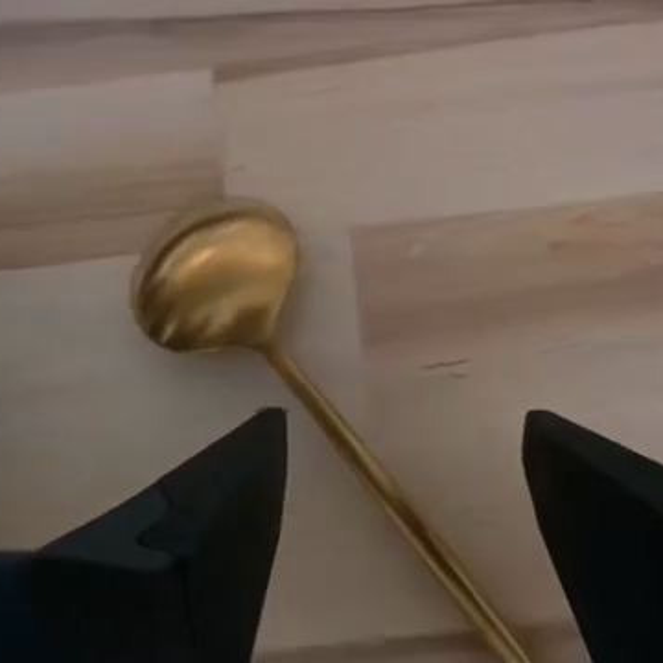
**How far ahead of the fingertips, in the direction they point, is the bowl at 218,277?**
0.8 in

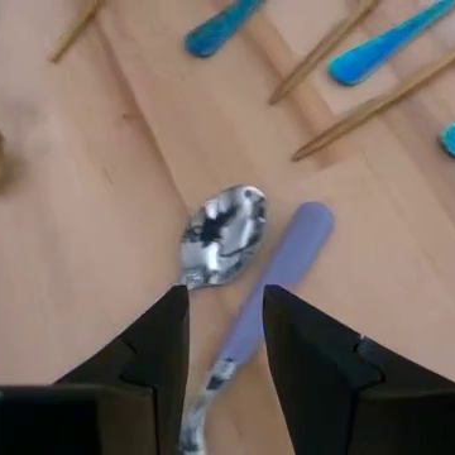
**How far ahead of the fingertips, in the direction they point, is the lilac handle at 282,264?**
3.1 in

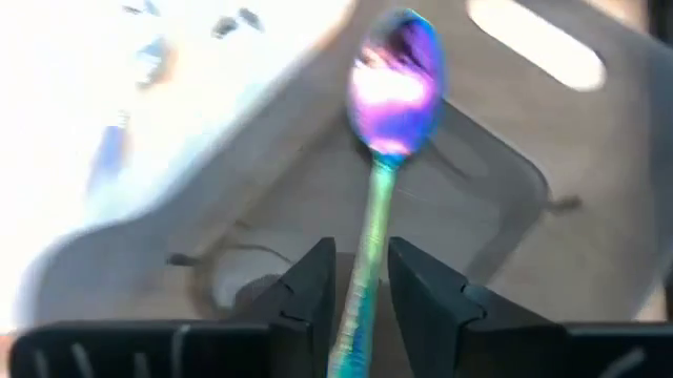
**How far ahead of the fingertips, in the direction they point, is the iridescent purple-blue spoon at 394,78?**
2.9 in

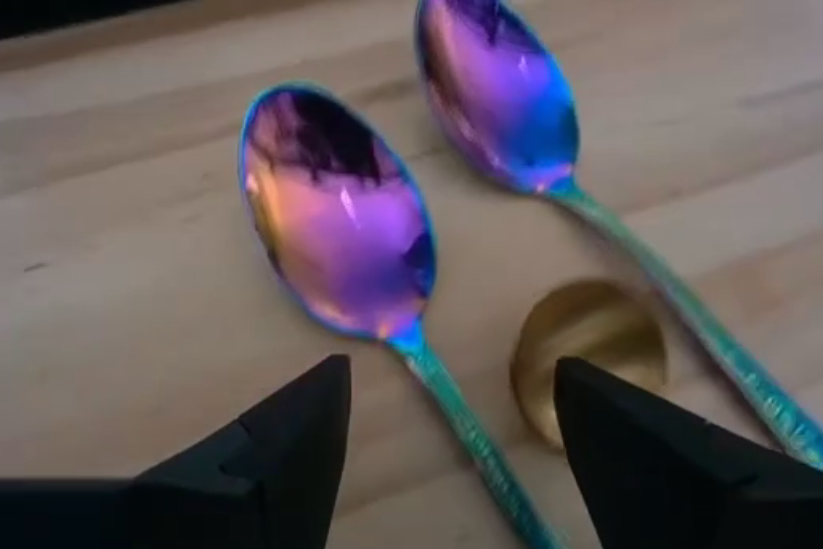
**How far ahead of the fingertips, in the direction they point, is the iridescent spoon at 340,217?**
0.8 in

